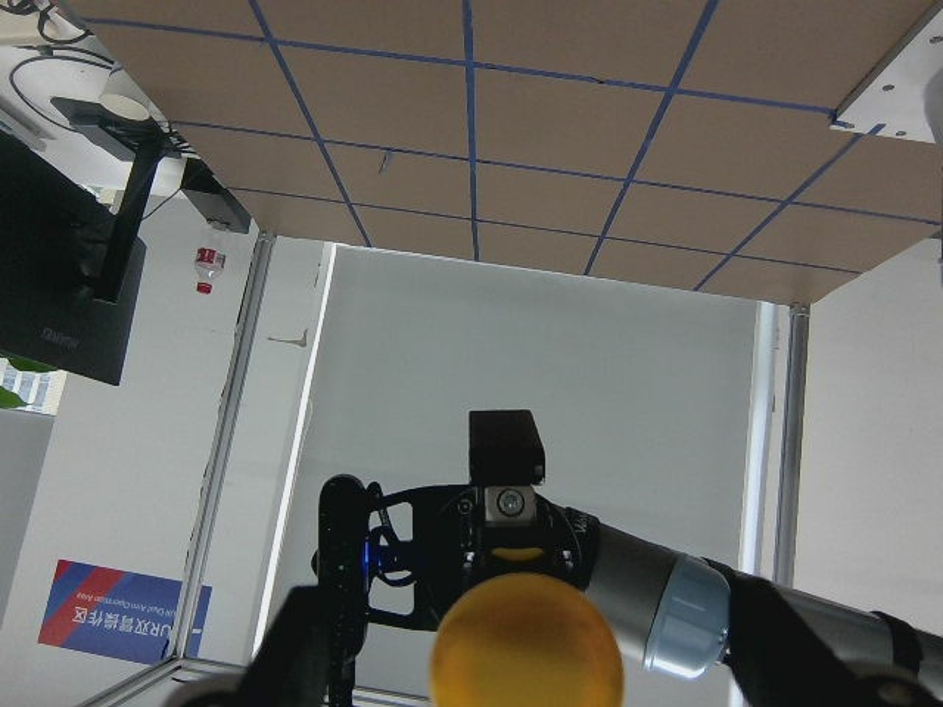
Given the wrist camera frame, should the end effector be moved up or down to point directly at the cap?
Down

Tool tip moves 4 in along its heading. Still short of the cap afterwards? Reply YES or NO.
NO

